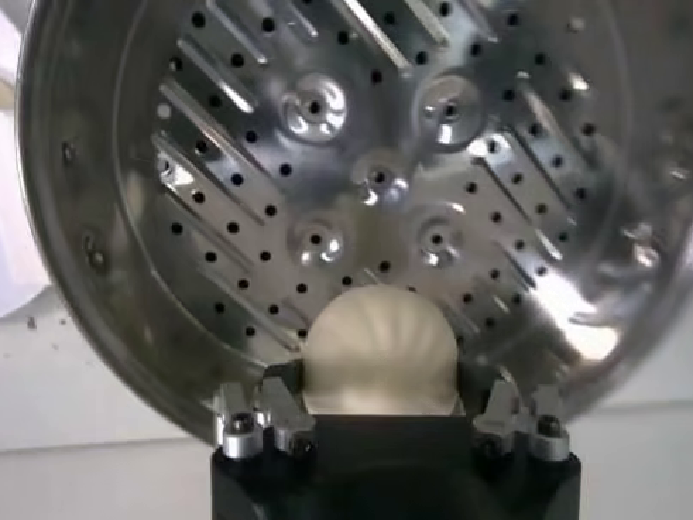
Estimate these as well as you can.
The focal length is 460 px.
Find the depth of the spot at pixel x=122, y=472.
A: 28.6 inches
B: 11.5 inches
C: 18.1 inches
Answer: C: 18.1 inches
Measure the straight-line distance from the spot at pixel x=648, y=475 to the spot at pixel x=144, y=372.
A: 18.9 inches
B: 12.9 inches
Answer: A: 18.9 inches
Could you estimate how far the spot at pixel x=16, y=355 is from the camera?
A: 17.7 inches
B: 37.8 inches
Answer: A: 17.7 inches
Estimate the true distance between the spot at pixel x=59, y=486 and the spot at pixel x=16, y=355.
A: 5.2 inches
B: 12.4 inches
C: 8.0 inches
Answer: A: 5.2 inches
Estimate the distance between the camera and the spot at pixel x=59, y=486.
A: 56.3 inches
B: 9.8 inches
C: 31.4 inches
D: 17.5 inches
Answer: D: 17.5 inches
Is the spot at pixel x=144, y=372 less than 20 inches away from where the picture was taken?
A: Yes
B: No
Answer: A: Yes
